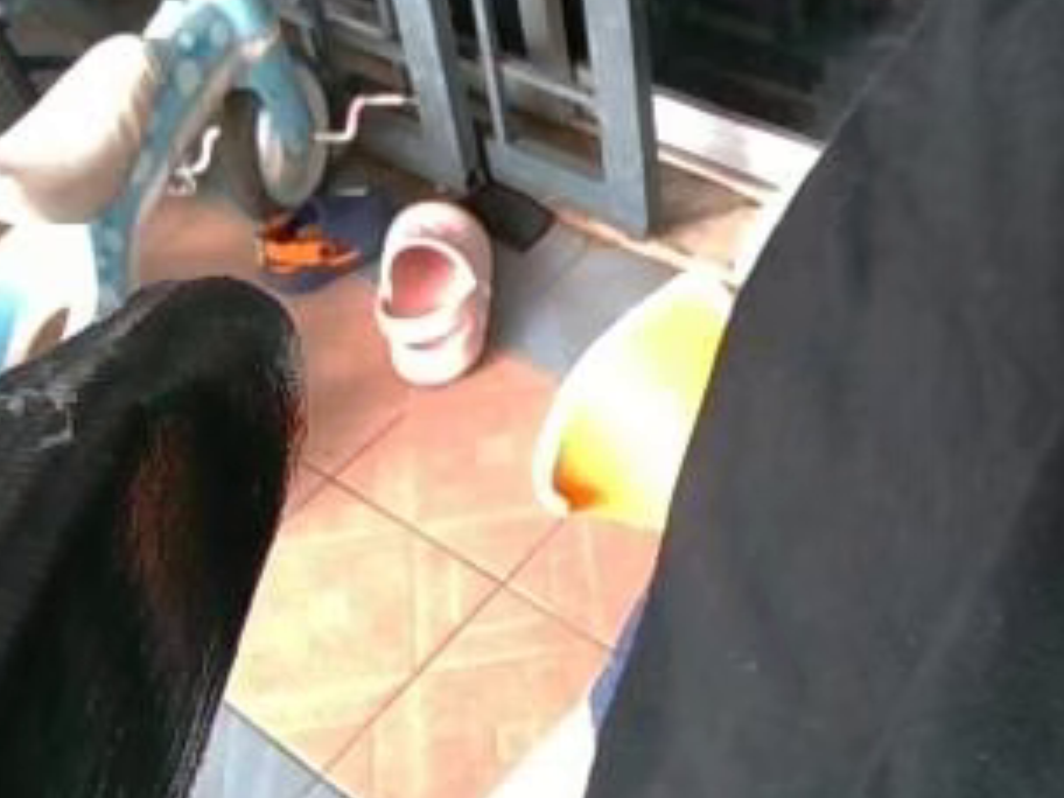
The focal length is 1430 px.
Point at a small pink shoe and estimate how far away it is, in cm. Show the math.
Pixel: (439, 260)
Edge pixels: (435, 201), (435, 383)
Size in the image = 383 - 201 = 182 px
Actual size ≈ 15.6 cm
Distance = focal length × actual size / size in the image = 1430 × 15.6 / 182 = 122.6 cm
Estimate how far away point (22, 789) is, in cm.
6.2
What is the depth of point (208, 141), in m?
1.267
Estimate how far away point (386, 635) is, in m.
1.023
